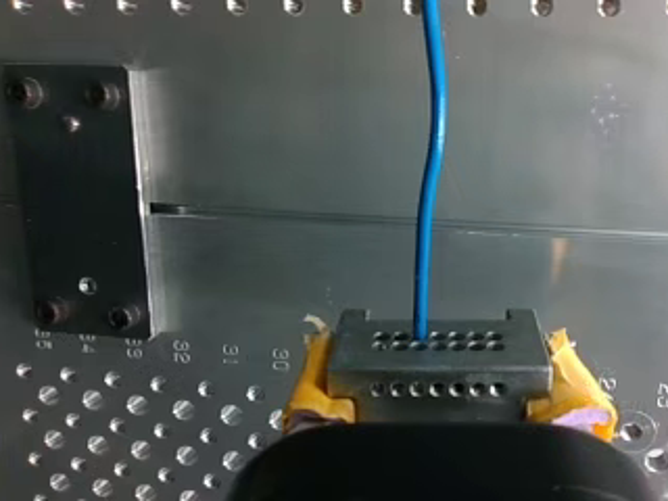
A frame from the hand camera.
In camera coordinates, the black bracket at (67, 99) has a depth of 22 cm.
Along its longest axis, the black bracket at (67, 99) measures 10 cm.
